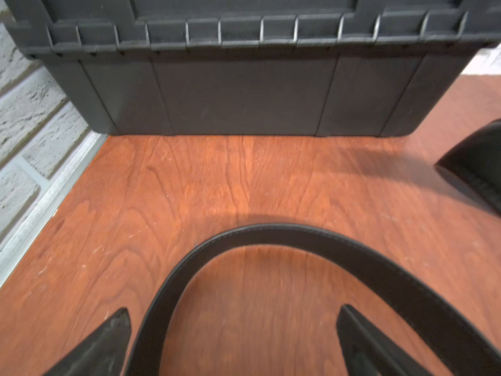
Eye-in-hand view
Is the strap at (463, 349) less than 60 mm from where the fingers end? nope
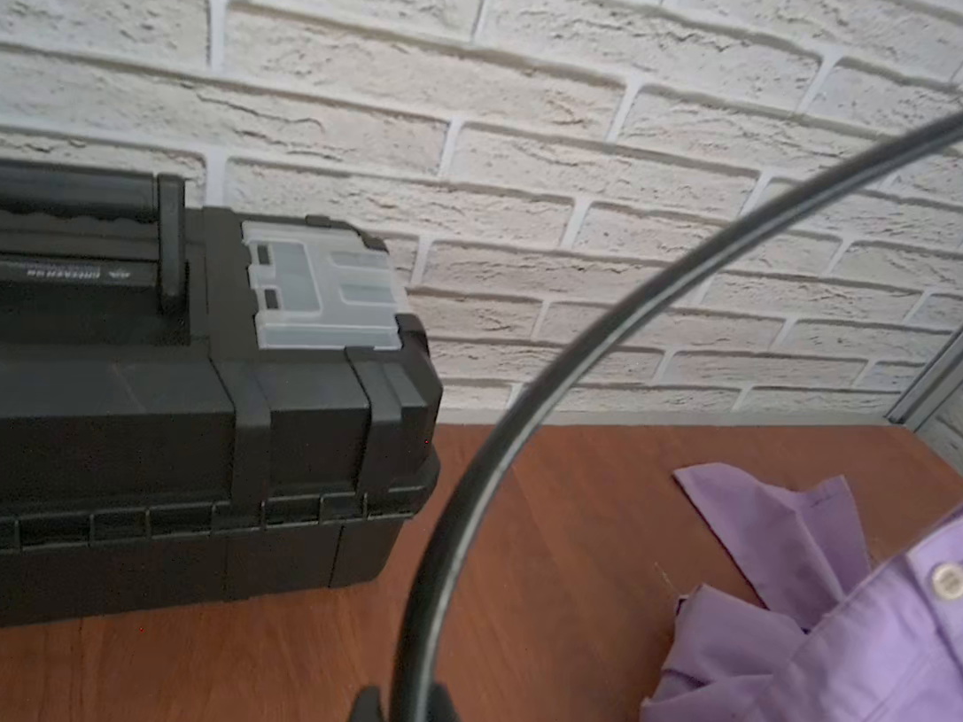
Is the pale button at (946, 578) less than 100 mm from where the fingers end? nope
